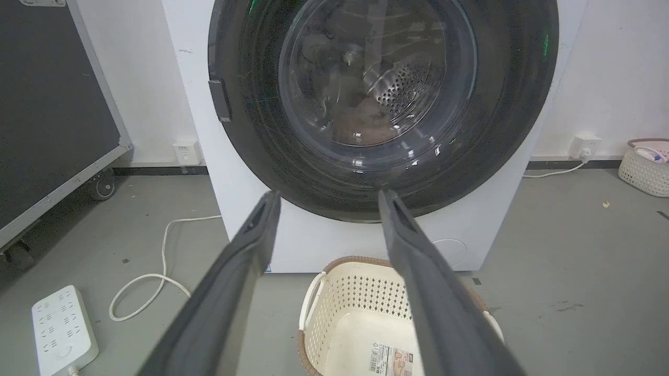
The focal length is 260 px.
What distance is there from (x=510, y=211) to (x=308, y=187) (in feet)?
2.580

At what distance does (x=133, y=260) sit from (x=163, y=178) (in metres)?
0.509

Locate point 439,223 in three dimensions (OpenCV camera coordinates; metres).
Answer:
(0.231, 0.091, 0.558)

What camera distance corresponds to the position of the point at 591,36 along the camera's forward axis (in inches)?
32.83

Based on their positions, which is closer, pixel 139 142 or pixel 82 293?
pixel 82 293

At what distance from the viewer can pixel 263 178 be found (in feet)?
1.516

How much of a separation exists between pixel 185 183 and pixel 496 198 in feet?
3.730

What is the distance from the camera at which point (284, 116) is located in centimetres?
43.7

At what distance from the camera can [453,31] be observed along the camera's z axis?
379 millimetres

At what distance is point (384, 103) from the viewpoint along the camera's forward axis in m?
0.458

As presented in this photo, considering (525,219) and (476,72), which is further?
(525,219)

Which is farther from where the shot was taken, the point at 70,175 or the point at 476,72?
the point at 70,175

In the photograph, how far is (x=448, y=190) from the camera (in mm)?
454

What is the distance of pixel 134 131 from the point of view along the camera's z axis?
1.058 metres

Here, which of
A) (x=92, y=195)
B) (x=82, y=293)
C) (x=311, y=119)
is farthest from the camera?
(x=92, y=195)

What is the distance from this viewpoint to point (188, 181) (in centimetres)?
111.4

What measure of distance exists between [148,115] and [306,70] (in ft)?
3.067

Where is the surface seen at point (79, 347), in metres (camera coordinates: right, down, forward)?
(-0.535, 0.350, 0.501)

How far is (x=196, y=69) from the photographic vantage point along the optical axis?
0.391 metres

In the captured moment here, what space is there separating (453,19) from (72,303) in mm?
1004

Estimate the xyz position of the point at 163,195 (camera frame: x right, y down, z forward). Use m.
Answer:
(-0.694, 0.056, 1.029)

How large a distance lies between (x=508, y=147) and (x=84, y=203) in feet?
4.683

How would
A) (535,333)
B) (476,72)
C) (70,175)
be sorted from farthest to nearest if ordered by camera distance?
(70,175) → (535,333) → (476,72)
